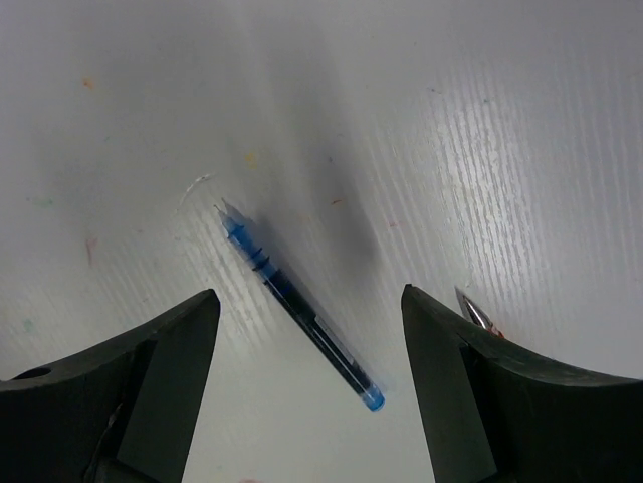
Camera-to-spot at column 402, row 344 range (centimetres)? 19.1 cm
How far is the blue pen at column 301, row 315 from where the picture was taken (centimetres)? 18.2 cm
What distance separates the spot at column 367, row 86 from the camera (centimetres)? 15.3 cm
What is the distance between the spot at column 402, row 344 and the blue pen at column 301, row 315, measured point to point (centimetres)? 5.1 cm
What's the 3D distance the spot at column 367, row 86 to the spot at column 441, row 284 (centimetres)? 9.1 cm
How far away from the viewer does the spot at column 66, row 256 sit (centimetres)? 18.2 cm
